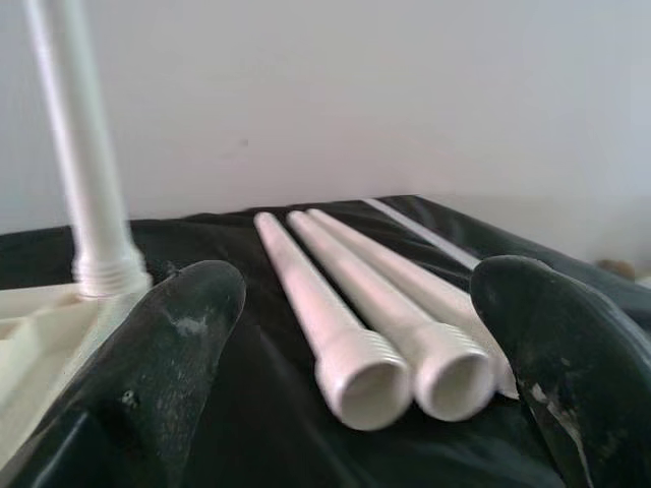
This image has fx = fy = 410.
> Which of the two, the spot at (298, 204) or the spot at (67, 146), is further from the camera?
The spot at (298, 204).
> Which has the larger depth value, the spot at (509, 183) or the spot at (190, 389)?
The spot at (509, 183).
> Checking: how far is the spot at (563, 205) from my camera right now? Give it in mm.
813 millimeters.
